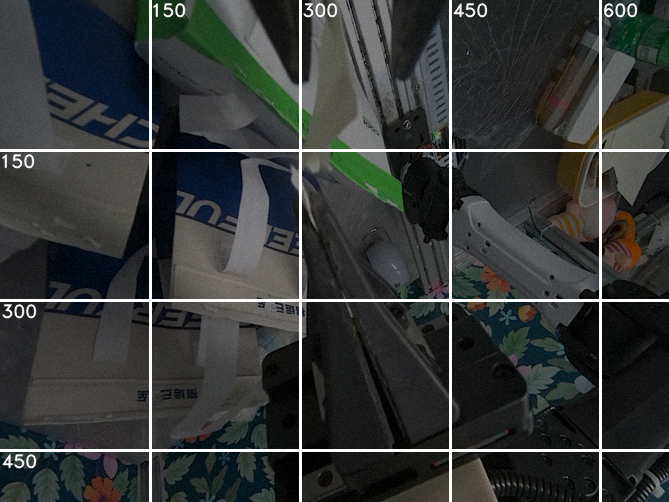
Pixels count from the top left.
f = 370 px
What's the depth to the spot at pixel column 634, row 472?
Approximately 201 millimeters.
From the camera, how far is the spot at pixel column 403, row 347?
Approximately 114 millimeters.
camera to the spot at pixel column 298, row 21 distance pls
Approximately 73 millimeters.
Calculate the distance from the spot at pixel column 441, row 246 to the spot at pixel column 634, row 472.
Approximately 574 millimeters.
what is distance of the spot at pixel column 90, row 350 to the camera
Approximately 324 millimeters.
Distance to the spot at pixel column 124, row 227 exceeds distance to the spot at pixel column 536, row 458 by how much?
Approximately 49 millimeters.
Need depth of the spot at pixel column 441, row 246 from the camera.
Approximately 758 millimeters.
